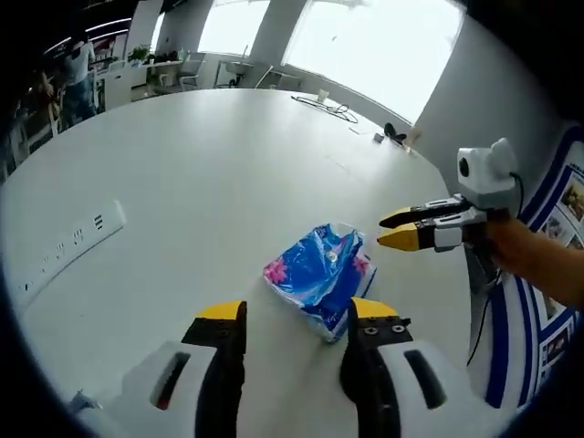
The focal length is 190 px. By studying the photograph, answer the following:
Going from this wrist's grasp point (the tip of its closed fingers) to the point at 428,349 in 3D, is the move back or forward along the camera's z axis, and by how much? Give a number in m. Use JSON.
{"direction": "back", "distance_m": 0.075}

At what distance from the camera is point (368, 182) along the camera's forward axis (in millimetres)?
459

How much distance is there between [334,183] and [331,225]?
149 mm

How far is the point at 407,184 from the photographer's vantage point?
1.881 ft

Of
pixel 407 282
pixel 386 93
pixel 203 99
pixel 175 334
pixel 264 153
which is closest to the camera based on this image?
pixel 175 334

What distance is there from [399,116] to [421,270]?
6.102 ft

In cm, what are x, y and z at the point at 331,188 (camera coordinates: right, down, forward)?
(6.7, -5.6, 37.6)

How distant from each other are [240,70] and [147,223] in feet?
8.626

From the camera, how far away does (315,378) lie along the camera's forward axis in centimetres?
13.8

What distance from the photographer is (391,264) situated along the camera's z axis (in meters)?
0.283

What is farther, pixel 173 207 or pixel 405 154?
pixel 405 154

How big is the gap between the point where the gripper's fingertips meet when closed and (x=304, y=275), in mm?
78

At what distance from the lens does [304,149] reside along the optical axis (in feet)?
1.517

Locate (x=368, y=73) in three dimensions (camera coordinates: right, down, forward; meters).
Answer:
(0.740, -1.504, 1.507)

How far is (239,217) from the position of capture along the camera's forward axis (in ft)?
0.812

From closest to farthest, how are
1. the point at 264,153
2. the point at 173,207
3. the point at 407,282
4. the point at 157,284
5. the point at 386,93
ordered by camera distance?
1. the point at 157,284
2. the point at 173,207
3. the point at 407,282
4. the point at 264,153
5. the point at 386,93

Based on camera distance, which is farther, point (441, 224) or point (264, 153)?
point (264, 153)

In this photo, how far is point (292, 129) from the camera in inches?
21.56

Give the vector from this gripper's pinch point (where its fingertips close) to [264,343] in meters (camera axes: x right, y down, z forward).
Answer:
(-0.029, 0.069, 0.027)

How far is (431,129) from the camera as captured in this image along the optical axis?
1372mm

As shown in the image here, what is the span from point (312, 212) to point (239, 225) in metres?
0.120

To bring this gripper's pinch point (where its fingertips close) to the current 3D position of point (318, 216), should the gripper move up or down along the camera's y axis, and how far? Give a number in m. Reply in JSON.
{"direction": "up", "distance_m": 0.050}

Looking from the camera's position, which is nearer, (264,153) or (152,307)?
(152,307)

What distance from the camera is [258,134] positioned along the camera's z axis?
0.444 meters

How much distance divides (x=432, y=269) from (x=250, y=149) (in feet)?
1.485

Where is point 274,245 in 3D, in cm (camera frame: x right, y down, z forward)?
(-2.9, 3.6, 23.5)

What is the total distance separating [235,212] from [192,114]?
0.402m
